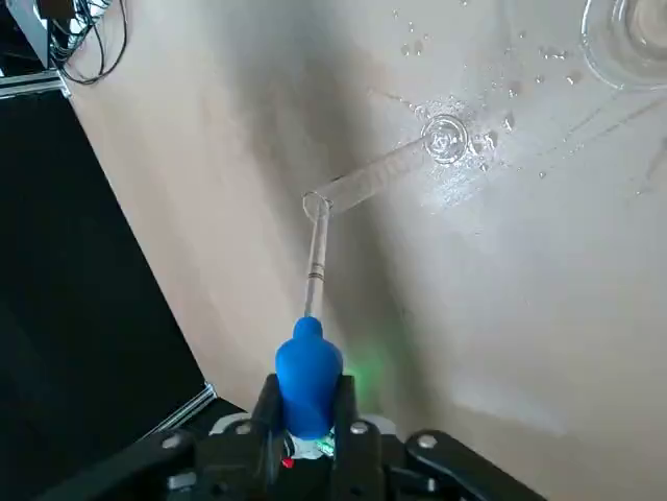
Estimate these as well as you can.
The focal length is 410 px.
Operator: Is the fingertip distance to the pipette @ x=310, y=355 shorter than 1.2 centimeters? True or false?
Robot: false
